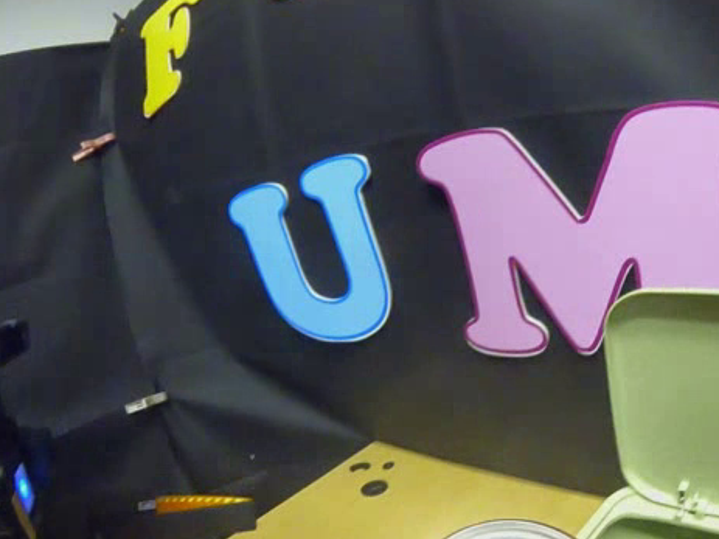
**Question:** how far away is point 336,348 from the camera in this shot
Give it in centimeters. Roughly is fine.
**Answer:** 84

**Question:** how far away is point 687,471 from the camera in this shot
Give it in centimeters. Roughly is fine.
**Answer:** 26

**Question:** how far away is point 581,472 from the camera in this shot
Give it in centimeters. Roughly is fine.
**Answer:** 62

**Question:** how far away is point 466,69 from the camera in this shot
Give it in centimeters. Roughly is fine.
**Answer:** 49

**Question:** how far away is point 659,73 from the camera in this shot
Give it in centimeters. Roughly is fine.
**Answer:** 35

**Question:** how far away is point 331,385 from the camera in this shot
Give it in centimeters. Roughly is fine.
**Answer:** 92

